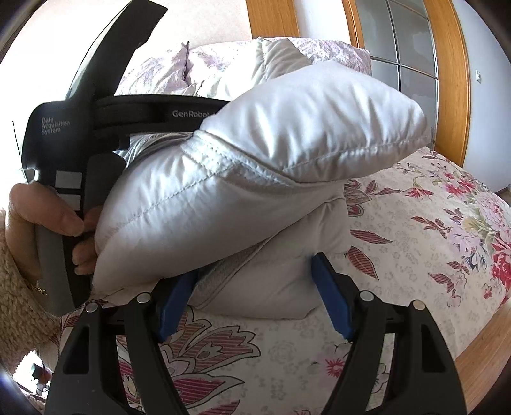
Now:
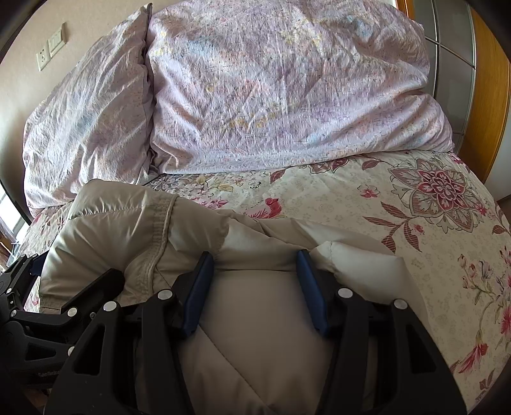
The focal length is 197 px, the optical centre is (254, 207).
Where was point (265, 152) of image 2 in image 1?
hidden
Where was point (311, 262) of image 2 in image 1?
on the gripper
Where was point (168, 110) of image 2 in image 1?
hidden
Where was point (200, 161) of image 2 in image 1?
hidden
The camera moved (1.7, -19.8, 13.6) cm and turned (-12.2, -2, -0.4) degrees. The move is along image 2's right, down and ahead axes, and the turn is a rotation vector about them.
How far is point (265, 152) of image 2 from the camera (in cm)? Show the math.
Same point in image 1: hidden, so can't triangulate
Depth by eye ≈ 26.8 cm
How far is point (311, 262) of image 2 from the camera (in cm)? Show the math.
Same point in image 1: it moves with the camera, so can't triangulate
Depth by eye ≈ 10.3 cm
